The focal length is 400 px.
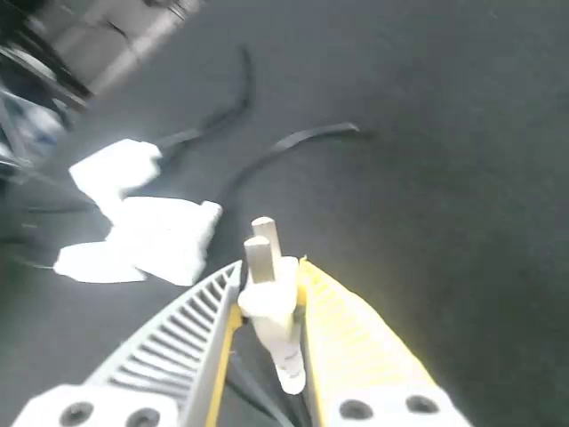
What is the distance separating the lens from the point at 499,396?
0.238 metres

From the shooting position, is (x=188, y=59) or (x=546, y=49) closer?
(x=546, y=49)

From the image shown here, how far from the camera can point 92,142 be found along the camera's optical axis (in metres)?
0.346

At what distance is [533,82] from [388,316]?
18.8cm

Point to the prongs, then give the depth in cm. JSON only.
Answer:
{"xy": [259, 252], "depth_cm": 11.9}

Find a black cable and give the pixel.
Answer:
(290, 141)

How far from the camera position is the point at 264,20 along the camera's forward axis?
0.335m

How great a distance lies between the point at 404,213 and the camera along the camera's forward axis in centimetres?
27.4

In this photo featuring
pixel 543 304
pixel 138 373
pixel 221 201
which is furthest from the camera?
pixel 221 201

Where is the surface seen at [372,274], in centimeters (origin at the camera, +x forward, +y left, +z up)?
(27.0, -6.5, -4.4)

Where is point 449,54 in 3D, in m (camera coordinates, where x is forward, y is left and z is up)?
(0.295, -0.127, 0.112)

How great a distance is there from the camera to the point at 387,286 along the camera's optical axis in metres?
0.266

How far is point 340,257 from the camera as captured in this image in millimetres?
277

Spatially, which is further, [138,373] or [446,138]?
[446,138]

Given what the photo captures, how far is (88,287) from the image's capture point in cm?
31.4

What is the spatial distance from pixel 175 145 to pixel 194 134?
18 mm

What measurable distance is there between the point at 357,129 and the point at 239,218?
0.109m

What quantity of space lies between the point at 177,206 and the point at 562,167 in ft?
0.845

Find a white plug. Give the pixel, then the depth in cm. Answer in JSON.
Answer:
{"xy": [268, 311], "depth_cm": 11.4}

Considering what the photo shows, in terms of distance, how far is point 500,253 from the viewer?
256mm
